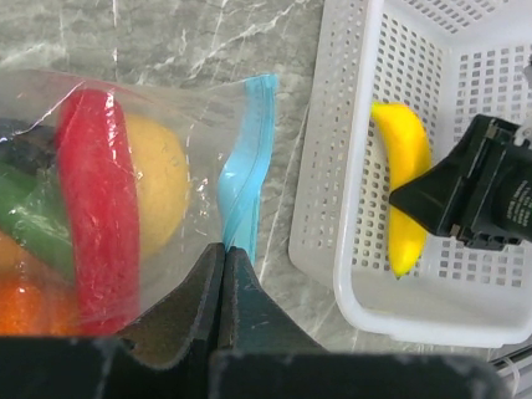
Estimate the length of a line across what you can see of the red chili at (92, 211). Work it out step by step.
Real span ≈ 3.0 cm
Edges: (68, 215), (137, 205)
Span in the image = √((137 − 68)² + (215 − 205)²) = 70 px
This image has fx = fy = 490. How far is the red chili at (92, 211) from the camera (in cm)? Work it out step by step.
Distance from the camera = focal length × real span / span in the image = 490 × 3.0 / 70 = 21.0 cm
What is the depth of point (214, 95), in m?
0.374
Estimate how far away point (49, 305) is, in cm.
21.2
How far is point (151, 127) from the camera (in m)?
0.263
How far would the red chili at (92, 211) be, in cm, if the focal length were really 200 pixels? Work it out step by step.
Distance from the camera = focal length × real span / span in the image = 200 × 3.0 / 70 = 8.6 cm
